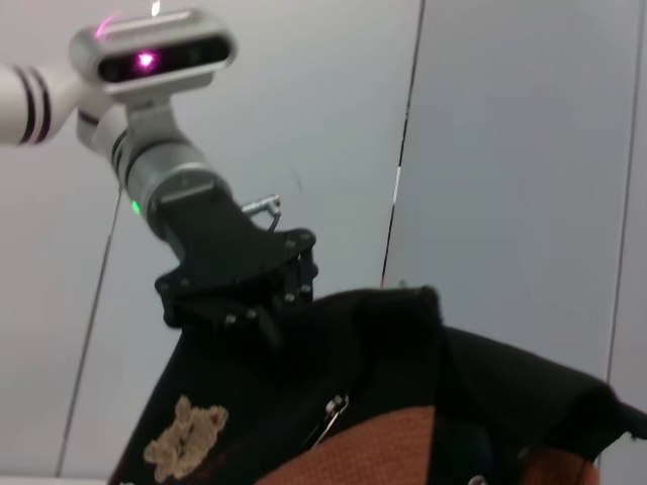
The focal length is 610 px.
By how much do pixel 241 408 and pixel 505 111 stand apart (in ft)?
2.099

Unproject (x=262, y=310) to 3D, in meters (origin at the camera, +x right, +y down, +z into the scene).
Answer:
(-0.033, 0.032, 0.296)

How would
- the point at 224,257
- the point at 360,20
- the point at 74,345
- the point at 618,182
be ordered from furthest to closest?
1. the point at 360,20
2. the point at 74,345
3. the point at 618,182
4. the point at 224,257

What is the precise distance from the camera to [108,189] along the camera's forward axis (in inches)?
30.78

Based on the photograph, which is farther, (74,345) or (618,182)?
(74,345)

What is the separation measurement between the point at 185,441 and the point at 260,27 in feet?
2.364

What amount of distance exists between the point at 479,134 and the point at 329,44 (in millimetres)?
274

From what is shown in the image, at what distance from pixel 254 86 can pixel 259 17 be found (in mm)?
98

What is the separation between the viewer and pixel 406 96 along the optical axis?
100.5cm

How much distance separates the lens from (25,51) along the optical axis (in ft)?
2.399

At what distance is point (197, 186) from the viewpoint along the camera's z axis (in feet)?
1.232

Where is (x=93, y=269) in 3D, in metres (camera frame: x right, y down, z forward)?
(-0.298, 0.032, 0.775)

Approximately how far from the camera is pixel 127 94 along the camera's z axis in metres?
0.378

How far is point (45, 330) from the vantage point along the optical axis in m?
0.751

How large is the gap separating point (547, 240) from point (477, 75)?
0.292m

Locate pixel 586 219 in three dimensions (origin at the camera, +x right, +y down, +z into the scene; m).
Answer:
(0.273, -0.026, 0.658)

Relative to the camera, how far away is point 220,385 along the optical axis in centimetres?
28.8

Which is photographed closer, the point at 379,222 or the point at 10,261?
the point at 10,261

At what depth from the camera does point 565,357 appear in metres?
0.650

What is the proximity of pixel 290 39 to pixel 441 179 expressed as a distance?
0.990 feet

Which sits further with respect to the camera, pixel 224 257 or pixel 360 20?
pixel 360 20

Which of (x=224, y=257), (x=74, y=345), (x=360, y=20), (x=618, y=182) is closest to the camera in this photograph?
(x=224, y=257)

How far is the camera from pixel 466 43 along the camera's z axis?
90.3cm
